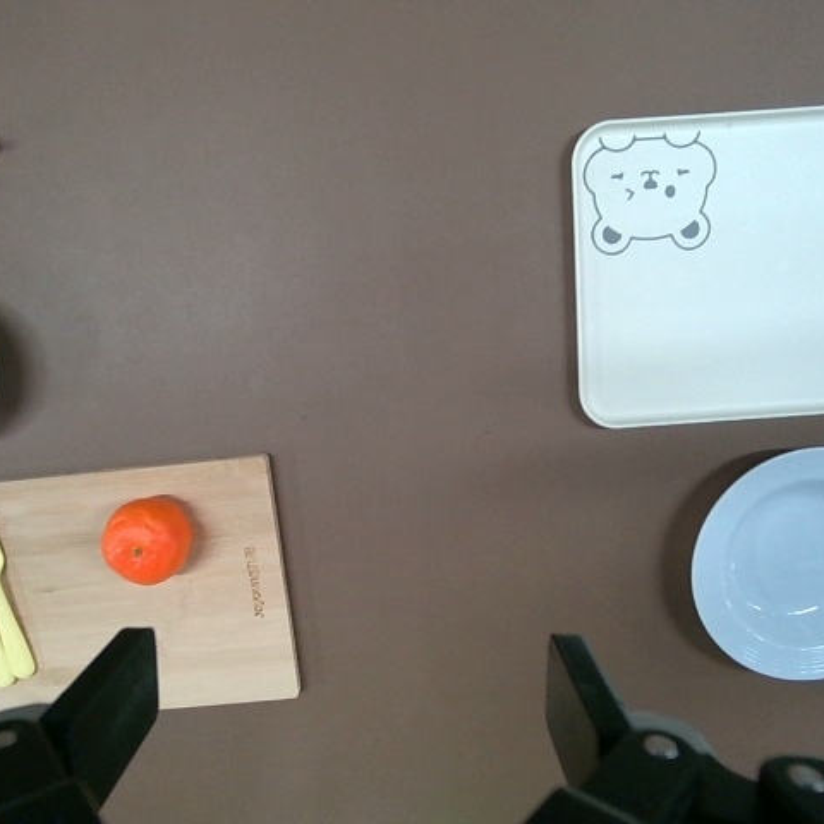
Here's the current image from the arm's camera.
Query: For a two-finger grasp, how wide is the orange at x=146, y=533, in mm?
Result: ~73 millimetres
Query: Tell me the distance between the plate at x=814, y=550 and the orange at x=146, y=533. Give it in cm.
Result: ~60.4 centimetres
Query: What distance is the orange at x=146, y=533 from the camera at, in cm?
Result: ~55.7 centimetres
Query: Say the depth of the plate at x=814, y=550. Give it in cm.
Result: ~61.7 centimetres
